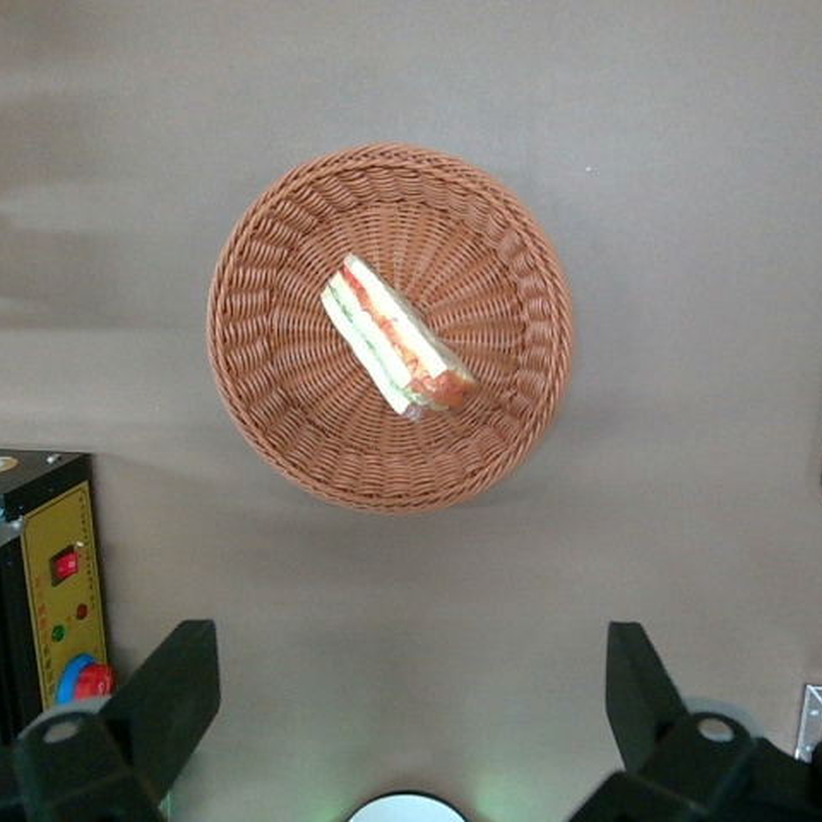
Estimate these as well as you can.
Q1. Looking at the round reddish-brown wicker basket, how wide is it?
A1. 29.2 centimeters

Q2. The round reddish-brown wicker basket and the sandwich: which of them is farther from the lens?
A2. the round reddish-brown wicker basket

